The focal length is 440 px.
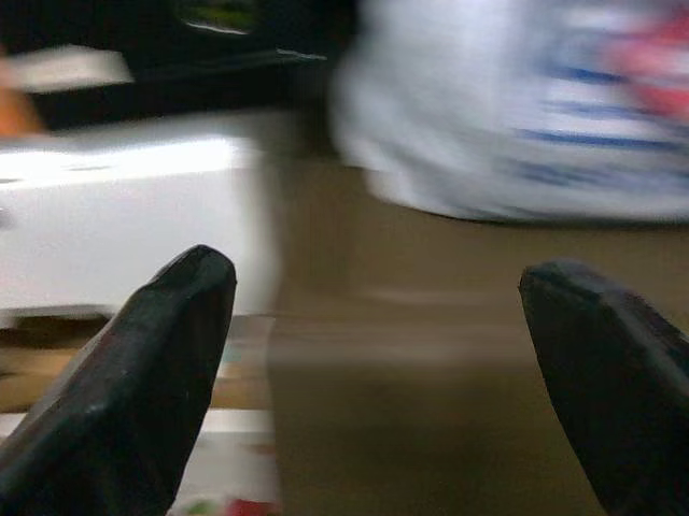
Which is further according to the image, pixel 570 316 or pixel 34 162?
pixel 34 162

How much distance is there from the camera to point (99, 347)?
6.1 cm

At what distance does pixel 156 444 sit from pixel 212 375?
2.3 centimetres

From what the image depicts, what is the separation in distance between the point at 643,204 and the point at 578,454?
0.836 ft

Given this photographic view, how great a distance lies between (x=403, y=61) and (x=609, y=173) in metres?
0.151

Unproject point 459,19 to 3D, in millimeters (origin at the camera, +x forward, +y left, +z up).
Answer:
(260, -68, 140)

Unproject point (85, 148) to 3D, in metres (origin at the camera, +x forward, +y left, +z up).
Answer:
(0.368, 0.218, 0.089)

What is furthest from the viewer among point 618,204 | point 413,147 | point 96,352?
point 413,147

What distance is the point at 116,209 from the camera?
1.216 ft

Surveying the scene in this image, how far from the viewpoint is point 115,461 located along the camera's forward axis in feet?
0.184

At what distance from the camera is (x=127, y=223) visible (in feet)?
1.237

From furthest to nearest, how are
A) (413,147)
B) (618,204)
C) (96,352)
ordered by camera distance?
(413,147), (618,204), (96,352)

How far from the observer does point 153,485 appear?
0.064 m

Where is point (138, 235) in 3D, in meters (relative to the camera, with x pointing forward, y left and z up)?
(0.383, 0.181, 0.016)

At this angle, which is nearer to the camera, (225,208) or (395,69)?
(395,69)

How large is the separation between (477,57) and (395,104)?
0.062 m

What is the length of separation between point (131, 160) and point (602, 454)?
0.371 m

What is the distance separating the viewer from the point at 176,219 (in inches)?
14.56

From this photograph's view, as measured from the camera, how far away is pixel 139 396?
0.058 meters

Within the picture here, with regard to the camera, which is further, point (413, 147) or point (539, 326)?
point (413, 147)

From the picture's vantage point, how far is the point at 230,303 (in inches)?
3.91

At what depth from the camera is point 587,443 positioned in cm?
7.6

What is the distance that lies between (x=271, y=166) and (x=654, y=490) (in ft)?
1.041
